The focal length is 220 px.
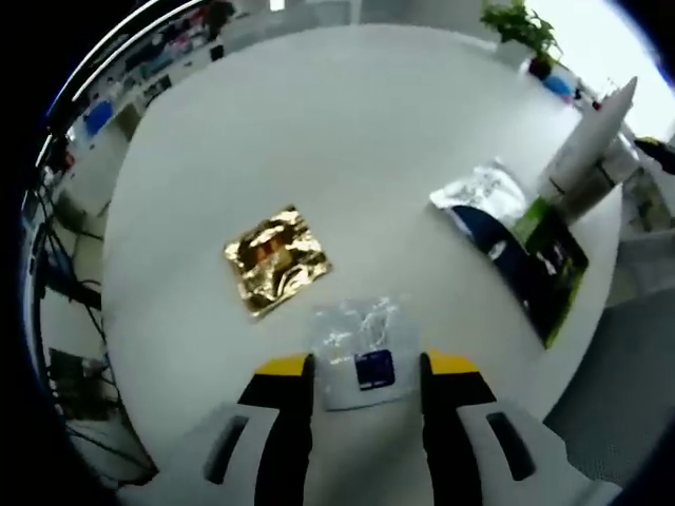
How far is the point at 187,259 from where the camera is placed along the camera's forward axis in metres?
0.14

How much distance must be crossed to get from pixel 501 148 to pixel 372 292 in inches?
8.95

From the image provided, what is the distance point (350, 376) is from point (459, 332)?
0.07 meters

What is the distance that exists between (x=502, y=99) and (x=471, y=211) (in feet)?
1.07

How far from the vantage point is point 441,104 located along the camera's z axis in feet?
0.75

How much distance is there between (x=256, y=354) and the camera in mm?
121

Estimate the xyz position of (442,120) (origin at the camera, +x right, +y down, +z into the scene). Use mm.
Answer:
(98, -162, 212)

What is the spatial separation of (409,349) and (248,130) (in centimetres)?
27.2

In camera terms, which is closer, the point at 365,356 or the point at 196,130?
the point at 365,356

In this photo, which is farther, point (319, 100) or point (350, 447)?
point (319, 100)

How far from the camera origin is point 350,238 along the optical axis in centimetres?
15.1

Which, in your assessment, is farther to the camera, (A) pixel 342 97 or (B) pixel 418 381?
(A) pixel 342 97

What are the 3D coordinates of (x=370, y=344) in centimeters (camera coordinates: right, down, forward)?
(0.7, 5.0, 12.5)

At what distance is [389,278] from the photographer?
0.462 feet

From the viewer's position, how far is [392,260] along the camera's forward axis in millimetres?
146

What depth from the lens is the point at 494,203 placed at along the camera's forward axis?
6.38 inches

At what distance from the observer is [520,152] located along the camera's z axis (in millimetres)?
201
